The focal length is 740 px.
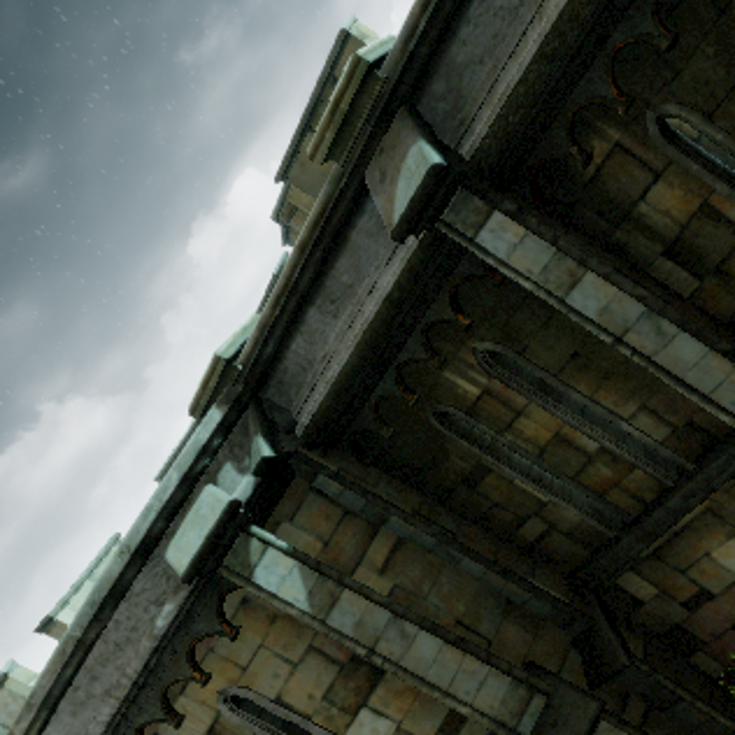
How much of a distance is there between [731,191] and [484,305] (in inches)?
93.9

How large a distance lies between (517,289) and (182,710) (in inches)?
225

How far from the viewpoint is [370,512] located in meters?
8.35

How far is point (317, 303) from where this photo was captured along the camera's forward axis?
7.46 meters

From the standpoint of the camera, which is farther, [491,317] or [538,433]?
[538,433]

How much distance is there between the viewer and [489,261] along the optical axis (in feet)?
20.4

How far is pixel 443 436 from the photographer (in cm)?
800

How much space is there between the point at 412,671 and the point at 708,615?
3391 mm

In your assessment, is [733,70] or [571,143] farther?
[571,143]

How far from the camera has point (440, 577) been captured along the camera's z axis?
837 cm

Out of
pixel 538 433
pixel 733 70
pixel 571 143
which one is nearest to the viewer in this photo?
pixel 733 70

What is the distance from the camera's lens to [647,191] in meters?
5.90

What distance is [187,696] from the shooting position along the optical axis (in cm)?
826

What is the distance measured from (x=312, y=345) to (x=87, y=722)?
15.0ft

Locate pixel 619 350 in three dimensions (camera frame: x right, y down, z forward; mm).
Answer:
(2223, -155, 6248)

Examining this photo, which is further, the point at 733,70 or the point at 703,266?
the point at 703,266

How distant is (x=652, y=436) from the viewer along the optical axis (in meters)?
7.15

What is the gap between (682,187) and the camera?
5.78m

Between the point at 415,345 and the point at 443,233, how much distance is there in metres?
1.40

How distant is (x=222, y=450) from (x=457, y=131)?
162 inches

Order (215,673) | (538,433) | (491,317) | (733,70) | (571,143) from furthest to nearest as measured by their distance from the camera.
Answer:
1. (215,673)
2. (538,433)
3. (491,317)
4. (571,143)
5. (733,70)

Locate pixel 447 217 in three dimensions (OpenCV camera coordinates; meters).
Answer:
(0.70, -1.25, 6.15)

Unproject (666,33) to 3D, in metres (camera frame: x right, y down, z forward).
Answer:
(2.20, -2.44, 5.19)
